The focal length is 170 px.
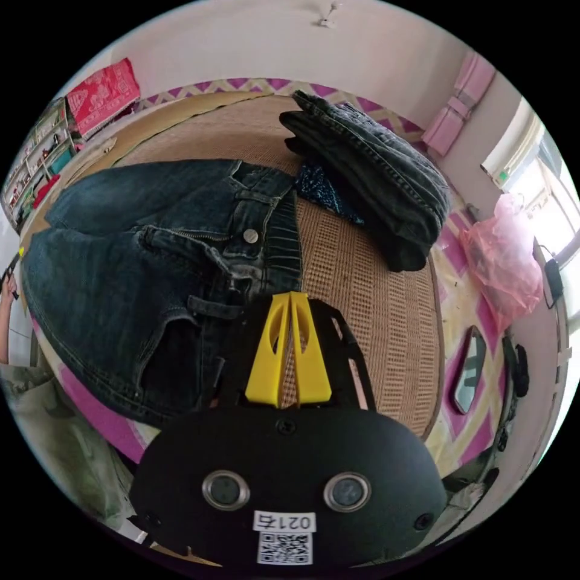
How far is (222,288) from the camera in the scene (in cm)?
23.7

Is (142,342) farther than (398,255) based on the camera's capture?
No

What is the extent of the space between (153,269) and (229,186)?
0.221 metres

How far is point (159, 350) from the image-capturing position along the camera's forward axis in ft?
0.658

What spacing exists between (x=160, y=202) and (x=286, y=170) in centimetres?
35.2

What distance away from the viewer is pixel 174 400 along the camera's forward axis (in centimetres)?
18.2

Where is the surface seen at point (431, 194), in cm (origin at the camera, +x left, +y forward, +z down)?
(-27.7, 24.0, -20.3)

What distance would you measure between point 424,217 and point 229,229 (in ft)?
1.252

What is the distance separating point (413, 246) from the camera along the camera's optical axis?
302 mm

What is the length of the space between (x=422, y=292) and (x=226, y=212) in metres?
0.478

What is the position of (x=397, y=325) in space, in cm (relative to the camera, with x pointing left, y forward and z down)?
(-21.1, 30.8, 5.9)

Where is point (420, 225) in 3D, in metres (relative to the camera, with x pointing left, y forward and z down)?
(-0.255, 0.269, -0.142)

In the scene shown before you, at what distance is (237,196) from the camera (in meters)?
0.303

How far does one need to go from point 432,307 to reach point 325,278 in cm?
29.4

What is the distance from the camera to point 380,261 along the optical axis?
362 millimetres

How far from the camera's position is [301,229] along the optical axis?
0.350 metres

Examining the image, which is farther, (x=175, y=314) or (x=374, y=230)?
(x=374, y=230)

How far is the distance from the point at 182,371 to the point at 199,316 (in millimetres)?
84

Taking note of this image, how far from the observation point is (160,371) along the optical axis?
0.191 metres

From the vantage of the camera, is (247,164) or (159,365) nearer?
(159,365)

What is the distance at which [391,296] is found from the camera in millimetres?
333
